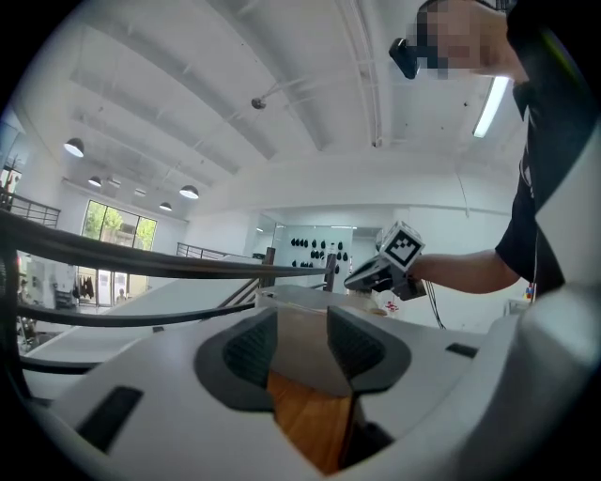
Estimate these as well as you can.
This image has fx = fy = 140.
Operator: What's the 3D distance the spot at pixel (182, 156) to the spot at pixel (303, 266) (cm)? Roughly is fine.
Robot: Estimated: 521cm.
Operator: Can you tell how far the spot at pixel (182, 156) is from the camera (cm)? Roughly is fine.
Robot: 314cm or so.
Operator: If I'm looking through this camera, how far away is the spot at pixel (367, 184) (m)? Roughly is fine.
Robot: Roughly 2.28m from the viewpoint.
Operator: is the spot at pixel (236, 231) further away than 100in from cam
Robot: yes
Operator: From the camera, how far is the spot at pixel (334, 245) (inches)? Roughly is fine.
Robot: Maybe 171in.
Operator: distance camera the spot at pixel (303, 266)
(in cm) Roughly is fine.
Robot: About 465cm from the camera.
